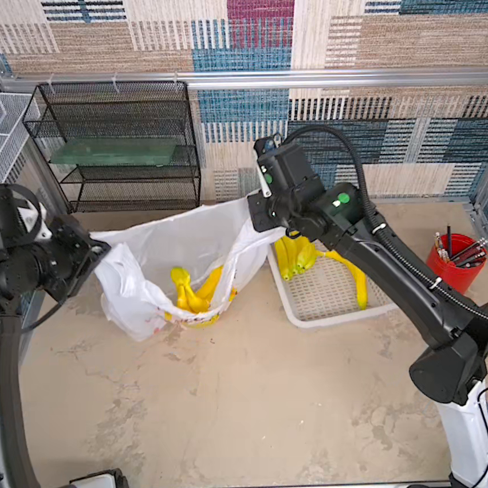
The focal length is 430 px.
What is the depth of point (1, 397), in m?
0.387
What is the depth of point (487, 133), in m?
1.110
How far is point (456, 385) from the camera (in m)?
0.583
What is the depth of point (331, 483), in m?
0.793
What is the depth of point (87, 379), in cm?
91.6
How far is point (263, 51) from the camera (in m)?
0.929
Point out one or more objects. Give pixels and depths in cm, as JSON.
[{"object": "green board on shelf", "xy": [73, 151], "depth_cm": 100.5}, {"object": "black wire shelf rack", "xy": [136, 140], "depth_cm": 110.1}]
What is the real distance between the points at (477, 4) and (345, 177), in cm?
49.5
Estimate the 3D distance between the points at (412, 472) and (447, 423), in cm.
25.6
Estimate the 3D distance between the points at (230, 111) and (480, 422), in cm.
81.7
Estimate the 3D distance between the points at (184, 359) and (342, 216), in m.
0.552
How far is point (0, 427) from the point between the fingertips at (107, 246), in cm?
31.7
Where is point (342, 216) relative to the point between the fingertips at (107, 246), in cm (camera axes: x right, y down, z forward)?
33.4, -3.8, -9.9
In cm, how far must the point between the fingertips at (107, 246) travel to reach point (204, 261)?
38.4
